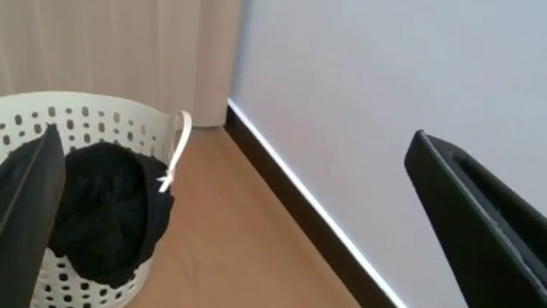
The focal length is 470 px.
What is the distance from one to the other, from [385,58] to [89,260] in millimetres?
591

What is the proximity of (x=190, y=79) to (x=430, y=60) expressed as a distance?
688 mm

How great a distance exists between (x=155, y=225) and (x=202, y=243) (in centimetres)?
45.4

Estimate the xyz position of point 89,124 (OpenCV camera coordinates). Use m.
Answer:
(-0.387, -0.064, 0.963)

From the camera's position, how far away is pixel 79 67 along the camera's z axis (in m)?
1.09

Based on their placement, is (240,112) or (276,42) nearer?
(276,42)

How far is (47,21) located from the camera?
986 millimetres

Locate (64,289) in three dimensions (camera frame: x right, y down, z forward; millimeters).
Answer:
(-353, 231, 759)

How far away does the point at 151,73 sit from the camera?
1207 mm

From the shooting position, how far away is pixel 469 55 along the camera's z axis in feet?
2.38

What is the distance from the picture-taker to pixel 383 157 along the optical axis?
0.91 metres

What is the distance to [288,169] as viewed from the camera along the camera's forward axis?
1202 mm

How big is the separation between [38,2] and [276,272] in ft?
2.56

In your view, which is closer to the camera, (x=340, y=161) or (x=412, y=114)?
(x=412, y=114)

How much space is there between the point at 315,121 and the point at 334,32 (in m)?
0.20

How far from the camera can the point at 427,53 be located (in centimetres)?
78.5

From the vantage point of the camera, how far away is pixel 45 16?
0.98 metres

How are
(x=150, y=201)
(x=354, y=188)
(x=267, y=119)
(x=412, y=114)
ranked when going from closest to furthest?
(x=150, y=201)
(x=412, y=114)
(x=354, y=188)
(x=267, y=119)

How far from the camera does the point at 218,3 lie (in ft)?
3.87

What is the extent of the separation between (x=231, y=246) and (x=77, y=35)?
60.0 cm

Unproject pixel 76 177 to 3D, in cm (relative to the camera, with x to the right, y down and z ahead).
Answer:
(-29.7, 3.6, 68.4)

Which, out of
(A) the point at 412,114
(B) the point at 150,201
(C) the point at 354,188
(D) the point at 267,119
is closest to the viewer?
(B) the point at 150,201

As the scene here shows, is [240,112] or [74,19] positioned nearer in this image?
[74,19]
